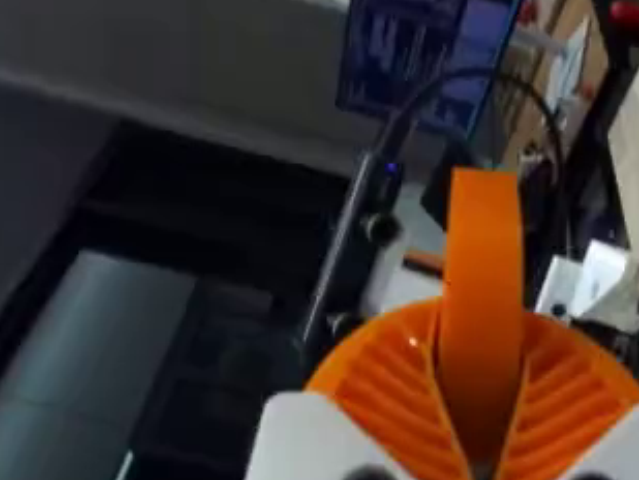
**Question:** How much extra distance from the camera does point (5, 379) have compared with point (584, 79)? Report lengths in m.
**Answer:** About 1.45 meters

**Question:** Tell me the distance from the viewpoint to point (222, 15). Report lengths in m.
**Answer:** About 3.45 meters

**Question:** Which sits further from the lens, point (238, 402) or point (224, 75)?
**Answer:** Point (224, 75)

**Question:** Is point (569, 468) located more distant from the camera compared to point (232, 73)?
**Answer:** No

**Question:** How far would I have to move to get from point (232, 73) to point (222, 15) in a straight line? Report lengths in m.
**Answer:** About 0.29 meters

